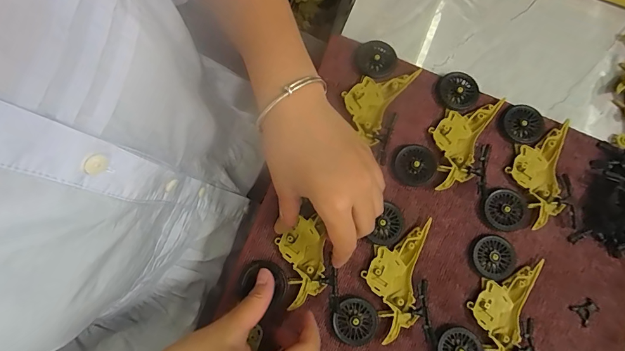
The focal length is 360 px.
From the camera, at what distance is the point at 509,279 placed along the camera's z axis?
0.309 m

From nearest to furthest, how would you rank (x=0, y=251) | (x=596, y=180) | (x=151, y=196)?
(x=0, y=251) < (x=151, y=196) < (x=596, y=180)

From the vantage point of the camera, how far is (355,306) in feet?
0.980

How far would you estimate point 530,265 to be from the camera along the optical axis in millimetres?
311

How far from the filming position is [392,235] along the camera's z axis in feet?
1.018

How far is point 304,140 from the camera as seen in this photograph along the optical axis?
0.235m

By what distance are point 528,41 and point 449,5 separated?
86 millimetres

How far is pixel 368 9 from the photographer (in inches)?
14.47

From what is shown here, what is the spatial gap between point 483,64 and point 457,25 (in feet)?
0.155

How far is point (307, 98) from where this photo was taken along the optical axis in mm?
243

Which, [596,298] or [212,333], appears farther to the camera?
[596,298]

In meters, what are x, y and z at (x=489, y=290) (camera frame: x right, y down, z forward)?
(0.150, 0.097, 0.306)

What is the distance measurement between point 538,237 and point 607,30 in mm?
233

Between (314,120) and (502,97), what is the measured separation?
207mm

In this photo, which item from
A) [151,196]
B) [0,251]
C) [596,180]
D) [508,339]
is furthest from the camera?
[596,180]

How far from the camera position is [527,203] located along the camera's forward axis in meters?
0.319

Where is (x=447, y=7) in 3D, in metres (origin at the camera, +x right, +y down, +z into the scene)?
(0.137, -0.170, 0.365)

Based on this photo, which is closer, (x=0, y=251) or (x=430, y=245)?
(x=0, y=251)

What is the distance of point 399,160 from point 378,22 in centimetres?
14.7

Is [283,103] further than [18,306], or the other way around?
[283,103]

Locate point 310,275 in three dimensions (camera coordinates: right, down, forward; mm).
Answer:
(-2, 83, 298)

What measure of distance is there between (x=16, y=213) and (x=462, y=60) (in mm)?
364

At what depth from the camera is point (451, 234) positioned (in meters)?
0.319
